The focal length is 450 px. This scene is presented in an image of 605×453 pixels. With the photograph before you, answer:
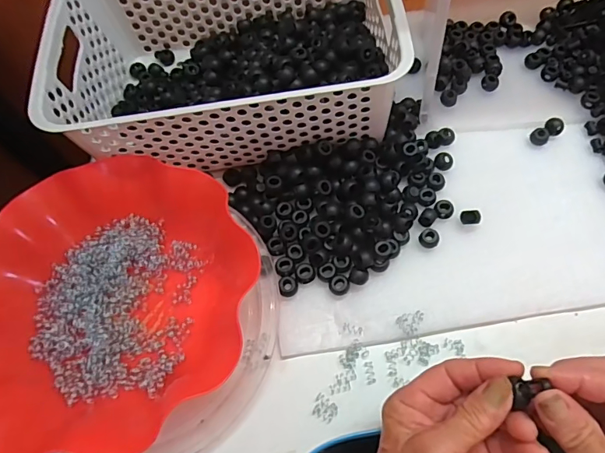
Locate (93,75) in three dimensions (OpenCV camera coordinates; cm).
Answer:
(-20.7, -15.2, 46.1)

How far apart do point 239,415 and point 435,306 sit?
0.595 ft

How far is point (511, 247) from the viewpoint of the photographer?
1.283ft

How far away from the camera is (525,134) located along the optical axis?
43.8 cm

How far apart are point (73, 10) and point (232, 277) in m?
0.302

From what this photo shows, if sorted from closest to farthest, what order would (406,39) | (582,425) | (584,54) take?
(582,425), (406,39), (584,54)

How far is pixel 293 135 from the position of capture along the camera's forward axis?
404mm

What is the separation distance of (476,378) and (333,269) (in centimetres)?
14.9

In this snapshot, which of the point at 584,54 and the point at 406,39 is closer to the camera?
the point at 406,39

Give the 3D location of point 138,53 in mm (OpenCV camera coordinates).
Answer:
(-188, -200, 526)

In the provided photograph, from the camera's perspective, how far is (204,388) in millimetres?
320

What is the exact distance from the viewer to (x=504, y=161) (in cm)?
43.1

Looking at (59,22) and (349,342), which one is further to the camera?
(59,22)

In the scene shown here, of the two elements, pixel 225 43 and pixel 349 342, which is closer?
pixel 349 342

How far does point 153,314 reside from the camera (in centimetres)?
40.1

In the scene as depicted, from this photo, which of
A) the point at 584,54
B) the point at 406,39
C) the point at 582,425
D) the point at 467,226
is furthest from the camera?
the point at 584,54

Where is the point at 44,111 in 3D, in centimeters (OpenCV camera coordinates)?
(-20.5, -9.2, 37.4)

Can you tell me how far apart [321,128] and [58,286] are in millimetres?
264

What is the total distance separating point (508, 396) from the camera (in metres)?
0.259

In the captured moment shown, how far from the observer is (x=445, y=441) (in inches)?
9.99

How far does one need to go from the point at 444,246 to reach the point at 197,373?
230 mm

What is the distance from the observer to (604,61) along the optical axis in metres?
0.439

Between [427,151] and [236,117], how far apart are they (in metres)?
0.186
